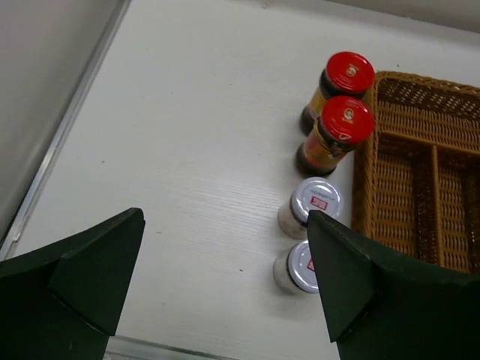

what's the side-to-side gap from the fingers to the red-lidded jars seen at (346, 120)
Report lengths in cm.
right by 13.9 cm
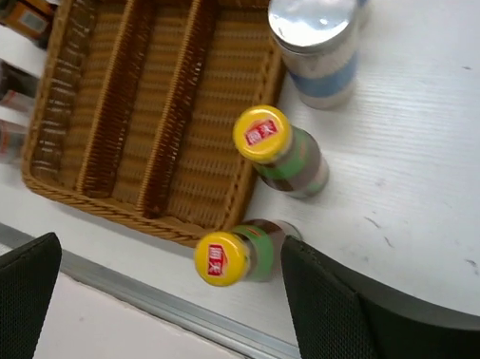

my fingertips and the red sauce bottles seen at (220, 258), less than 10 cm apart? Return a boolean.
true
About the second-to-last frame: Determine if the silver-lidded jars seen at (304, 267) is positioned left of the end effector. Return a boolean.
false
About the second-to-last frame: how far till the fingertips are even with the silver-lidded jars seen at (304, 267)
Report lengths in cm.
about 5.4 cm
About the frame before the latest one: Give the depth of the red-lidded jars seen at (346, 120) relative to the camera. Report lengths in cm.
about 35.2 cm
